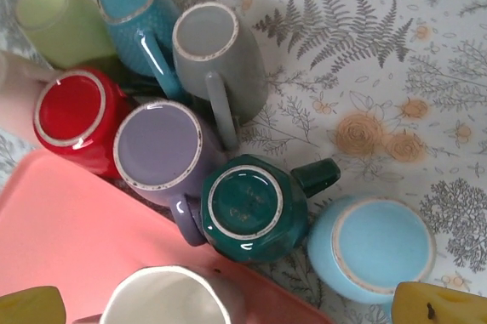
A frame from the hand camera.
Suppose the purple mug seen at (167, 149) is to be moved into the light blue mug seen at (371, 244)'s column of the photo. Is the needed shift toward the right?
yes
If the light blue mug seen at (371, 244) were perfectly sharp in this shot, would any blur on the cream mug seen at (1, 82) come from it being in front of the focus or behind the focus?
behind the focus
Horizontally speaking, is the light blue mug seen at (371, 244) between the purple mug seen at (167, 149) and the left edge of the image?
no
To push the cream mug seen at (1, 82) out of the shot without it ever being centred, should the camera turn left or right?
right
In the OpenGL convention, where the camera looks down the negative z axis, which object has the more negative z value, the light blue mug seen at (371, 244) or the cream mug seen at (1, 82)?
the cream mug
